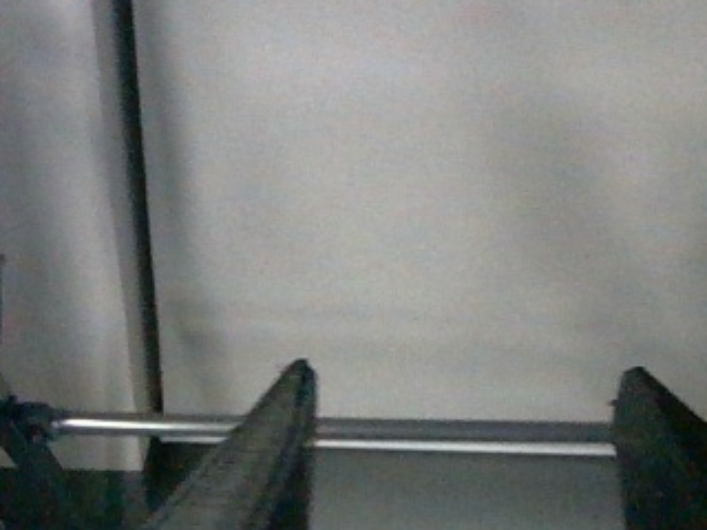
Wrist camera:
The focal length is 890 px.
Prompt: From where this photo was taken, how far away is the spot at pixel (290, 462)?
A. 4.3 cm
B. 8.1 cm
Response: B. 8.1 cm

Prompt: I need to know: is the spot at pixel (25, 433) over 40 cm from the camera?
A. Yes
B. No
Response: A. Yes

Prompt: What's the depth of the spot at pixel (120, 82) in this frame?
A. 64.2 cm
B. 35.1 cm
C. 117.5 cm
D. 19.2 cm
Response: C. 117.5 cm

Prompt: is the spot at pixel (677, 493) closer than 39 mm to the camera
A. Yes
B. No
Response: B. No

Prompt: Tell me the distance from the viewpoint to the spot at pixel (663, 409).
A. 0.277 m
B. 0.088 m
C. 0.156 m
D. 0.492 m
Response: B. 0.088 m

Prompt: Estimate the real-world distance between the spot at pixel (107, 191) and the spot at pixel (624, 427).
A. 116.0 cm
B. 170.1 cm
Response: A. 116.0 cm

